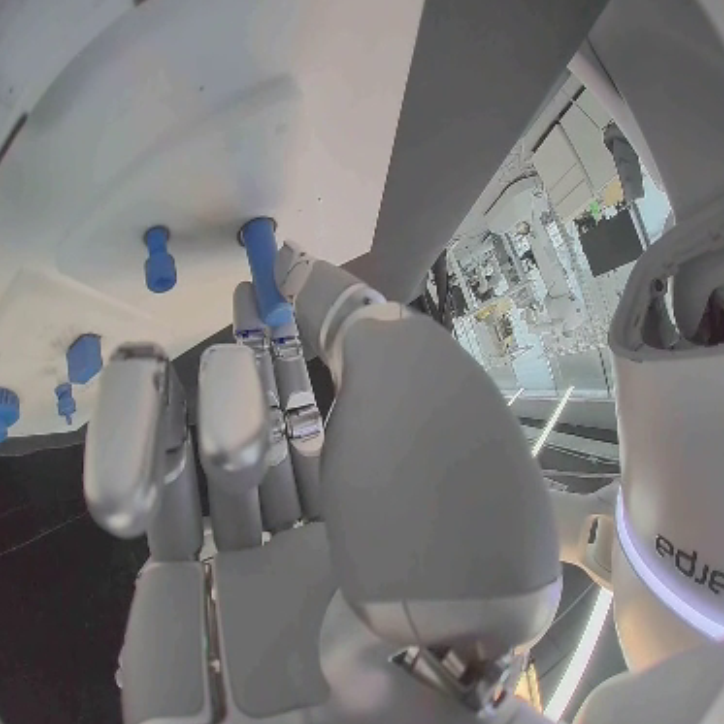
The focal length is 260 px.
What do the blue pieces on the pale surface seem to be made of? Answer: Probably plastic
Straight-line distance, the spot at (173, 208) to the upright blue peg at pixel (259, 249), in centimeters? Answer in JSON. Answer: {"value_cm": 4.2}
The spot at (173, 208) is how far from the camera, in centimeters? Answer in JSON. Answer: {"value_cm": 8.1}
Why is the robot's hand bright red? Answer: The robot's hand isn't bright red; it is grey and silver.
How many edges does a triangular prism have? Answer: Nine edges
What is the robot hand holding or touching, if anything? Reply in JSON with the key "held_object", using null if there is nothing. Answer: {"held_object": "blue peg"}
